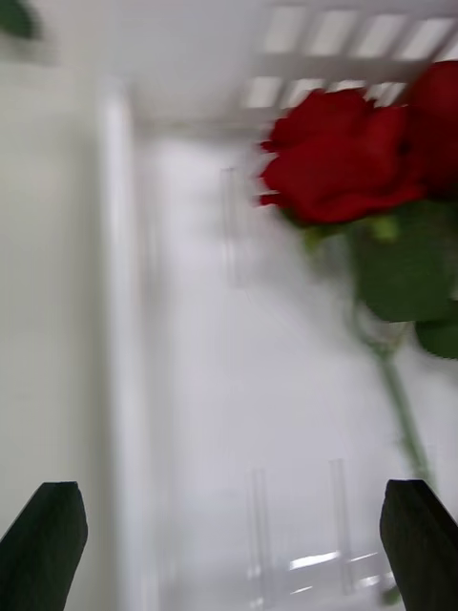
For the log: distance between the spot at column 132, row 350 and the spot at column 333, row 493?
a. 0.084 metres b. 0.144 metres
b. 0.144 metres
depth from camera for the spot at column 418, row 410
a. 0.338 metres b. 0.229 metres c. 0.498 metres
b. 0.229 metres
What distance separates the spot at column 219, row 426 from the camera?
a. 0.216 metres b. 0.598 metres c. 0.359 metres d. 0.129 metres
a. 0.216 metres
